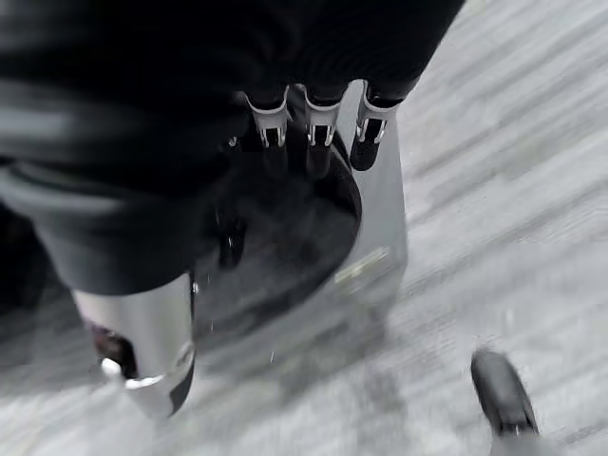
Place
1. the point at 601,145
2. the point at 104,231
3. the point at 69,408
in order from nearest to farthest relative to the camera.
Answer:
1. the point at 104,231
2. the point at 601,145
3. the point at 69,408

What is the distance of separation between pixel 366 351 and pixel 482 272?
0.264 m

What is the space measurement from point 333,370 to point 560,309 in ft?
1.341

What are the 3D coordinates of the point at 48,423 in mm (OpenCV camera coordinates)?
(-716, 540, 886)

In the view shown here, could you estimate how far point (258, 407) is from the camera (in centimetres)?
64.1

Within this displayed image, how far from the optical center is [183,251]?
0.255 ft

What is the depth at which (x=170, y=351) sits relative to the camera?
0.095 meters

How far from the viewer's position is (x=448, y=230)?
601 millimetres

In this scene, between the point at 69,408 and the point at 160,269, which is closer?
the point at 160,269

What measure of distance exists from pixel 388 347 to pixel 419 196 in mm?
318

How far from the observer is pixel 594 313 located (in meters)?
0.487

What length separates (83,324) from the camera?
1.085 feet

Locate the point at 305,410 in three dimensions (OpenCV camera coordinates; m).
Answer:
(0.032, 0.339, 0.604)

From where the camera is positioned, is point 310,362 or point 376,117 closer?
point 376,117

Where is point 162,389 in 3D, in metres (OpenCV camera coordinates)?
(-0.042, 0.049, 0.100)

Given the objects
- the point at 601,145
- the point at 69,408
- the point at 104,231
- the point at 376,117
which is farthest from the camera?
the point at 69,408

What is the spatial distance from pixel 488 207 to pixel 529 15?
0.473m

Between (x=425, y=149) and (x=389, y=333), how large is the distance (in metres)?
0.404

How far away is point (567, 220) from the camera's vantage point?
0.537 metres

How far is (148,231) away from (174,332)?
40 mm

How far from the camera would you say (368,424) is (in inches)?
21.95

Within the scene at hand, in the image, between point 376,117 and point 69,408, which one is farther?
point 69,408

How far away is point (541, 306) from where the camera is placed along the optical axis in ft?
1.695
